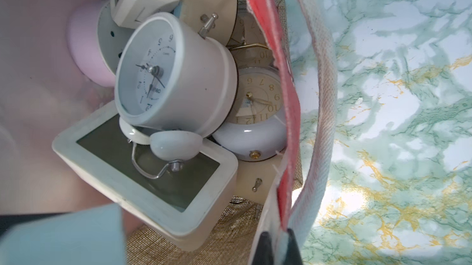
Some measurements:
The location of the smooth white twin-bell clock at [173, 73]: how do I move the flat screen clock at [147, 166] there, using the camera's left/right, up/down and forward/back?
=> 0.033 meters right, 0.061 meters up, 0.030 meters back
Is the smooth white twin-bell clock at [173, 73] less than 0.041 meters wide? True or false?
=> False
